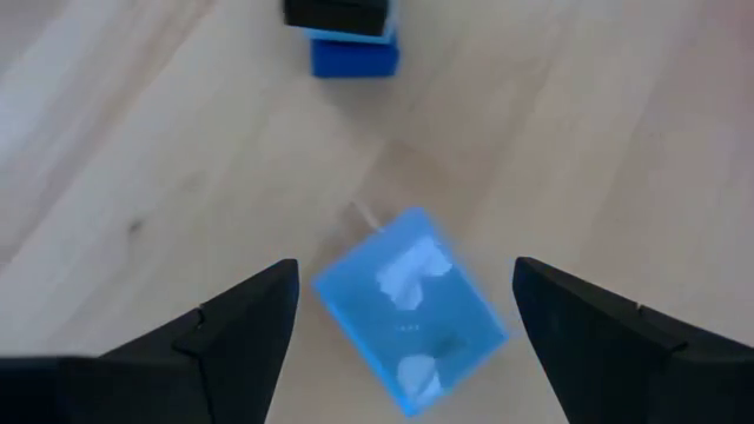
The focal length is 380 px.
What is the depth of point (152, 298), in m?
0.140
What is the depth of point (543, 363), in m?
0.092
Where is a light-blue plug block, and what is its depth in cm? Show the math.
Location: (407, 305)
Edges: (362, 241), (462, 379)
Size in pixels = √((462 − 362)² + (379 − 241)²) = 170 px
Real size ≈ 5.5 cm
Distance from the camera = focal length × real size ÷ size in pixels = 380 × 5.5 ÷ 170 = 12.3 cm
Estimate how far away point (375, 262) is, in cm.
12.5
